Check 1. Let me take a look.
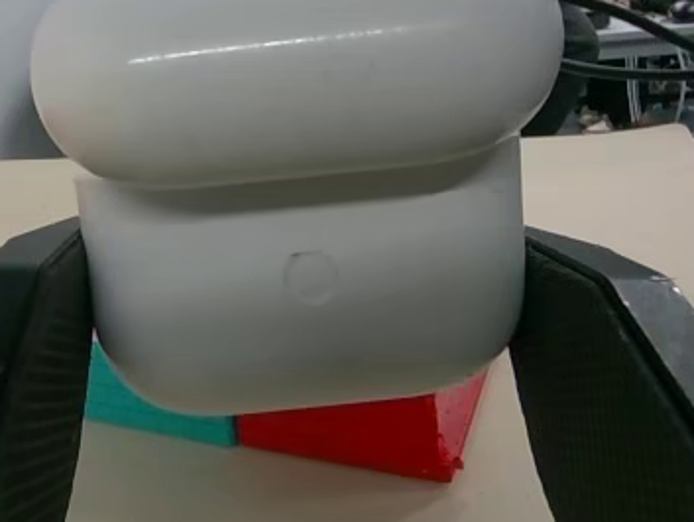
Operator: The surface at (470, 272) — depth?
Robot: approximately 8.5 cm
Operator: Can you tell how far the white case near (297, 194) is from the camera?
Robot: approximately 8.2 cm
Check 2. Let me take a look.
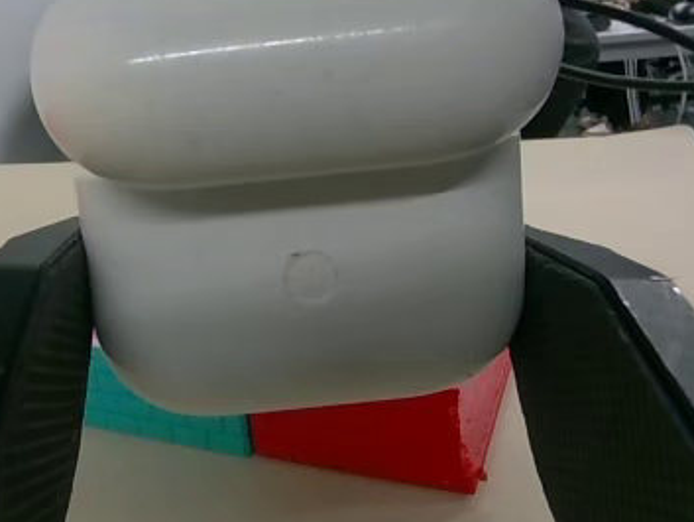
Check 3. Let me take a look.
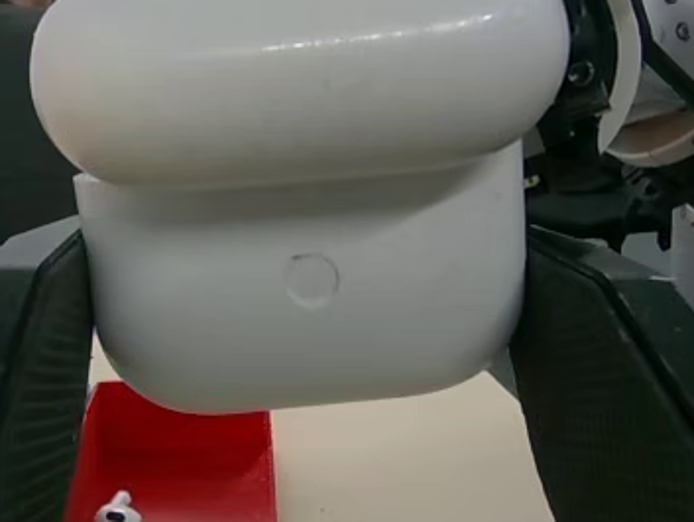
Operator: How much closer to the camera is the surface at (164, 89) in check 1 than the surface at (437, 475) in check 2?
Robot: 19.1 cm
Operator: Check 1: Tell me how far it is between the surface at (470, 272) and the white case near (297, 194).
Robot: approximately 2.0 cm
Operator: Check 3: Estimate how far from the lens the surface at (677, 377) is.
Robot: approximately 6.8 cm
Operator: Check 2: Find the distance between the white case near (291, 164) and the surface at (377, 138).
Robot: approximately 0.9 cm
